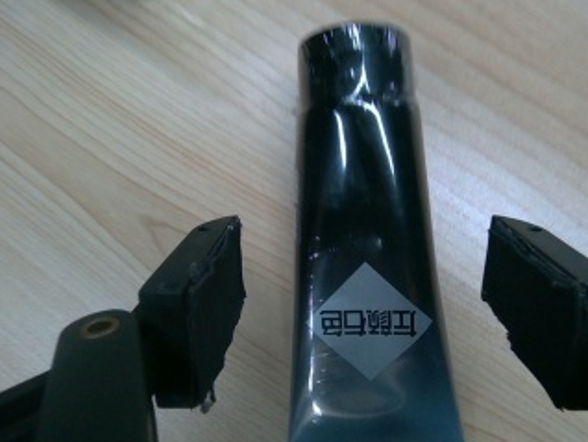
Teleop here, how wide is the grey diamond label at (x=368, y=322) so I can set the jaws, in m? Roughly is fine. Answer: ~0.03 metres
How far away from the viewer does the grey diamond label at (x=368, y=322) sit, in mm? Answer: ~122 millimetres
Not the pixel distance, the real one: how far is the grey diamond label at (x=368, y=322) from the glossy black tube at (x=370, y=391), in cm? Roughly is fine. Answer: ~2 centimetres
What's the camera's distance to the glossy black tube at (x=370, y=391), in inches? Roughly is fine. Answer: ~5 inches
